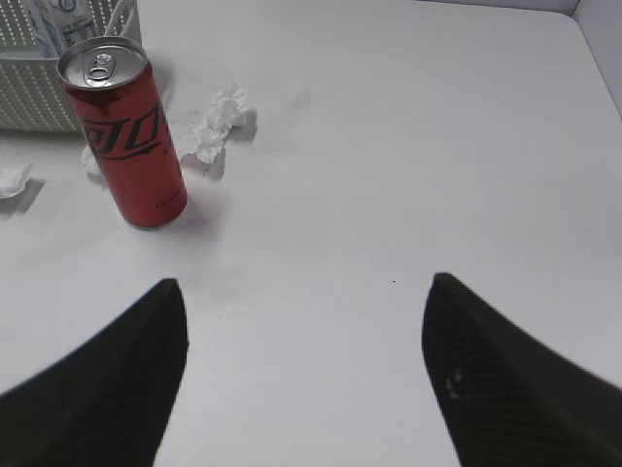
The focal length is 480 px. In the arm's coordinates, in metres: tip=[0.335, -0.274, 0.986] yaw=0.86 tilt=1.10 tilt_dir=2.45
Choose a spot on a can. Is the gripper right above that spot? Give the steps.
Can: at (107, 72)
Going straight down, the gripper lands: below the image
Gap right in the image ≈ -0.118 m
Gap up in the image ≈ 0.192 m
Image right, in the arm's axes = (cos(yaw), sin(yaw)) = (cos(0.86), sin(0.86)) = (0.652, 0.758)
Image up, in the arm's axes = (-sin(yaw), cos(yaw)) = (-0.758, 0.652)
Move = gap right × image right + gap up × image up = -0.118 × (0.652, 0.758) + 0.192 × (-0.758, 0.652) = (-0.222, 0.036) m
Target = tip + move = (0.335, -0.274) + (-0.222, 0.036) = (0.113, -0.238) m
Length of the move = √((-0.222)² + 0.036²) = 0.225 m
Lined up (within 0.02 m)? 0.225 ≥ 0.02, so no
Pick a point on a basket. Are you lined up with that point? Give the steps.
Basket: at (33, 101)
Going straight down, the gripper lands: below the image
Gap right in the image ≈ -0.229 m
Gap up in the image ≈ 0.275 m
Image right, in the arm's axes = (cos(yaw), sin(yaw)) = (cos(0.86), sin(0.86)) = (0.652, 0.758)
Image up, in the arm's axes = (-sin(yaw), cos(yaw)) = (-0.758, 0.652)
Move = gap right × image right + gap up × image up = -0.229 × (0.652, 0.758) + 0.275 × (-0.758, 0.652) = (-0.358, 0.006) m
Target = tip + move = (0.335, -0.274) + (-0.358, 0.006) = (-0.023, -0.268) m
Length of the move = √((-0.358)² + 0.006²) = 0.358 m
Lined up (within 0.02 m)? 0.358 ≥ 0.02, so no
